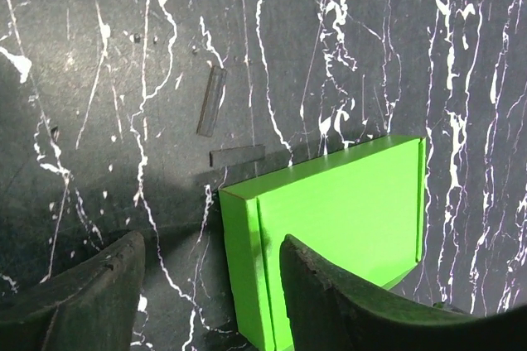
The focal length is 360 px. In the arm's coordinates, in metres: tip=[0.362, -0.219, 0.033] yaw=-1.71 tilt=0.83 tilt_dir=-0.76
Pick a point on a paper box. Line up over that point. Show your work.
Paper box: at (344, 208)
Where the gripper would land: (190, 225)
Gap right in the image: about 0.072 m
Gap up in the image: about 0.003 m
Image right, in the arm's axes = (cos(yaw), sin(yaw)) = (cos(-1.71), sin(-1.71)) = (-0.139, -0.990)
Image up, in the arm's axes = (-sin(yaw), cos(yaw)) = (0.990, -0.139)
Move = gap right * image right + gap up * image up = 0.072 * (-0.139, -0.990) + 0.003 * (0.990, -0.139) = (-0.007, -0.072) m
New position = tip + move = (0.362, -0.219) + (-0.007, -0.072) = (0.355, -0.291) m
Distance to move = sqrt((-0.007)^2 + (-0.072)^2) = 0.072 m
Already lined up (within 0.02 m)? 0.072 >= 0.02, so no
